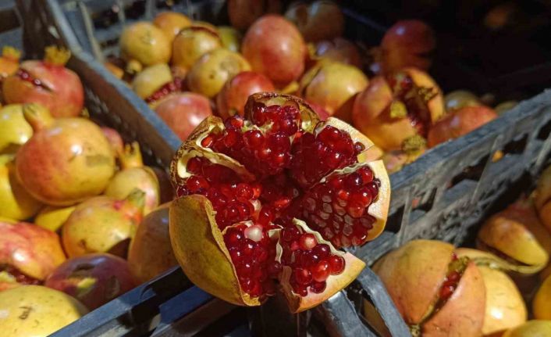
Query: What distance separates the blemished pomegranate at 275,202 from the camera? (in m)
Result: 0.325 meters
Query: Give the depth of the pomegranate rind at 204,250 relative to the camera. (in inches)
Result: 11.2 inches
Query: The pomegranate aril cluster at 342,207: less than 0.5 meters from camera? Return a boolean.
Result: true
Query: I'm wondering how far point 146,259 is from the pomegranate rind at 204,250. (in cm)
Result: 12.5 centimeters
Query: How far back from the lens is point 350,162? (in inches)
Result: 12.7 inches
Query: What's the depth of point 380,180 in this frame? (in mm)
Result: 310 millimeters
